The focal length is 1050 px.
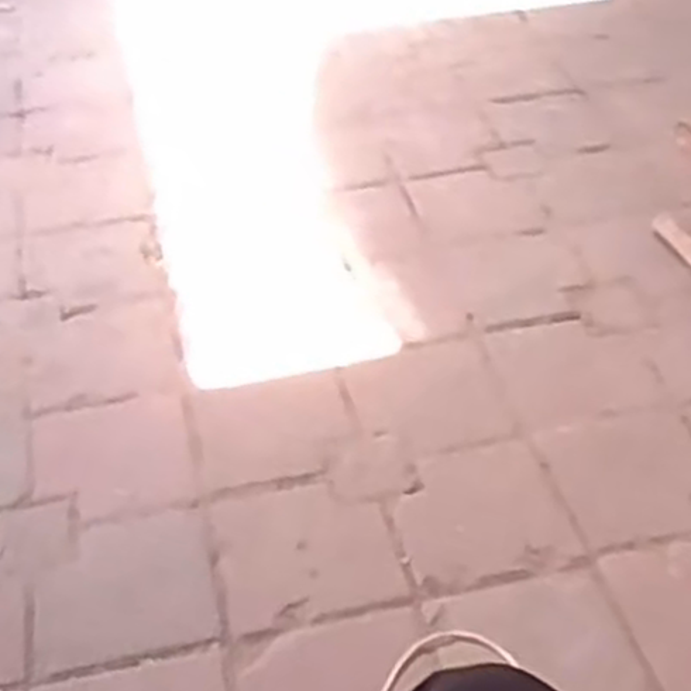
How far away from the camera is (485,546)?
1169mm

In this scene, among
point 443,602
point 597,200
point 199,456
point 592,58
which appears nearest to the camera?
point 443,602

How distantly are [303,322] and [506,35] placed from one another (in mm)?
1068

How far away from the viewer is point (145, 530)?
1207mm

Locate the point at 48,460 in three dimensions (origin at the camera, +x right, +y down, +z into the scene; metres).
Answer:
(-0.368, 0.143, 1.310)

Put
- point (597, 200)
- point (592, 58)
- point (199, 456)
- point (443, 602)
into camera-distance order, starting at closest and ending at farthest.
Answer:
1. point (443, 602)
2. point (199, 456)
3. point (597, 200)
4. point (592, 58)

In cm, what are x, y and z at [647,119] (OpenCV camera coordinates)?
(55.1, -41.1, 192.0)

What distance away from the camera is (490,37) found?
2.28 meters

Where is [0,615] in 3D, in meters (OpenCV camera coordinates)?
(-0.370, 0.290, 1.126)

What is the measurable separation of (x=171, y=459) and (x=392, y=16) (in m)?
1.48

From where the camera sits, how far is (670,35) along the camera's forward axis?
2196mm

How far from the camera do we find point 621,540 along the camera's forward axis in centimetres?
117.5

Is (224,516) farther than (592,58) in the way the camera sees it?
No

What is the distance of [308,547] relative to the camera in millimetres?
1167

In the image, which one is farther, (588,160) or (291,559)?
(588,160)

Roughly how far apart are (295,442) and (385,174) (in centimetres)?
67.6

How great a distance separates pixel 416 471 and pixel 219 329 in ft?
1.31

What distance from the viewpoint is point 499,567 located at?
1.15 metres

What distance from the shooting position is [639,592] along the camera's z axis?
3.663 ft

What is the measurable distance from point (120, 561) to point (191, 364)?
34.4 centimetres

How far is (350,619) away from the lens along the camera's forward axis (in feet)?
3.61

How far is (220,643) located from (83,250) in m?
0.78

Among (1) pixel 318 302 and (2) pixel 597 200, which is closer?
(1) pixel 318 302
